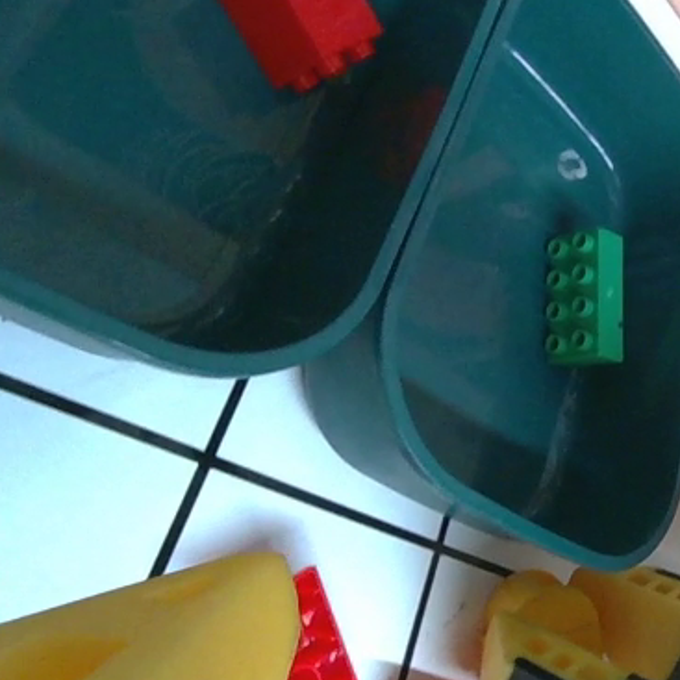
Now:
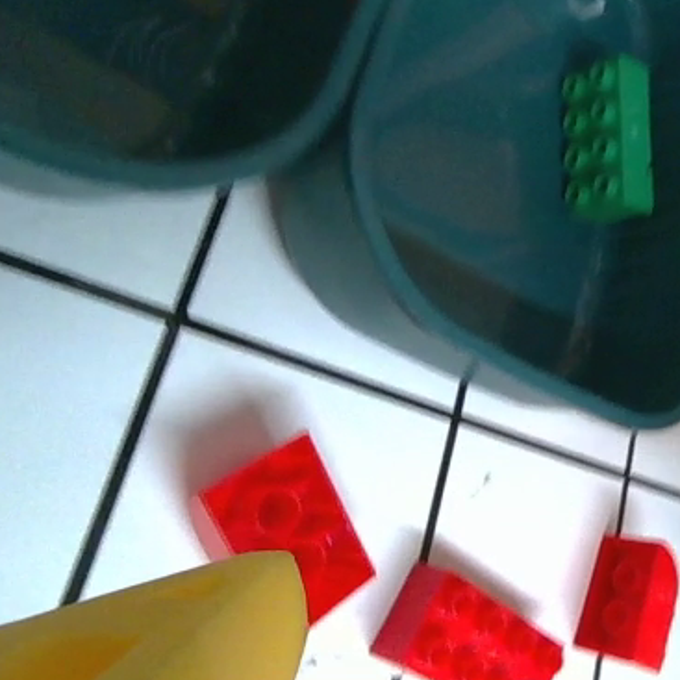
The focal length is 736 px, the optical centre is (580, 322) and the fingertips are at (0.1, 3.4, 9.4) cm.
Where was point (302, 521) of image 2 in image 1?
[303, 647]
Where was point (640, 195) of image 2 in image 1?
[612, 349]
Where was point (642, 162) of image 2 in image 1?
[614, 320]
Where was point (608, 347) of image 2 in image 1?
[576, 486]
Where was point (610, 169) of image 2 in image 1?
[587, 326]
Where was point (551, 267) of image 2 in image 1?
[528, 404]
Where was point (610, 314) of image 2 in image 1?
[580, 453]
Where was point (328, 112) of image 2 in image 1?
[367, 306]
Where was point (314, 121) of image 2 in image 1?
[353, 316]
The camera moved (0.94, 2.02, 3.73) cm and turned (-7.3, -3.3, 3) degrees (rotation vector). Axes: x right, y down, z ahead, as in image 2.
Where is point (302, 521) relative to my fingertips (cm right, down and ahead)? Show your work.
In image 1: (303, 647)
Lens distortion: small
With the camera's turn undone = (303, 647) rotated by (7.3, 3.3, -3) degrees = (376, 547)
Disparity in x = 376 − 302 = 74 px
Pixels from centre = 376 − 580 = -204 px
Depth = (focal length × move right − pixels from centre × move ahead) / disparity = (736 × 0.94 − (-204) × 3.73) / 74 = (691.84 − (-760.92)) / 74 = 1452.76 / 74 = 19.6 cm
Right of the camera = (x − centre x) × depth / focal length = (302 − 580) × 19.6 / 736 = -7.4 cm
Down from the camera = (y − centre y) × depth / focal length = (521 − 322) × 19.6 / 736 = 5.3 cm
From the fingertips = (right, down, depth) − fingertips = (-7.4, 5.3, 19.6) − (0.1, 3.4, 9.4) = (-7.5, 1.9, 10.2) cm
Between the fingers? no
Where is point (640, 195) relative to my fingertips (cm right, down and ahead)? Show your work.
In image 1: (612, 349)
Lens distortion: small
With the camera's turn undone = (612, 349) rotated by (7.3, 3.3, -3) degrees = (654, 252)
Disparity in y = 252 − 195 = 57 px
Pixels from centre = 252 − 322 = -70 px
Depth = (focal length × move down − pixels from centre × move ahead) / disparity = (736 × 2.02 − (-70) × 3.73) / 57 = (1486.72 − (-261.1)) / 57 = 1747.82 / 57 = 30.7 cm
Right of the camera = (x − centre x) × depth / focal length = (640 − 580) × 30.7 / 736 = 2.5 cm
Down from the camera = (y − centre y) × depth / focal length = (195 − 322) × 30.7 / 736 = -5.3 cm
From the fingertips = (right, down, depth) − fingertips = (2.5, -5.3, 30.7) − (0.1, 3.4, 9.4) = (2.4, -8.7, 21.3) cm
Between the fingers? no
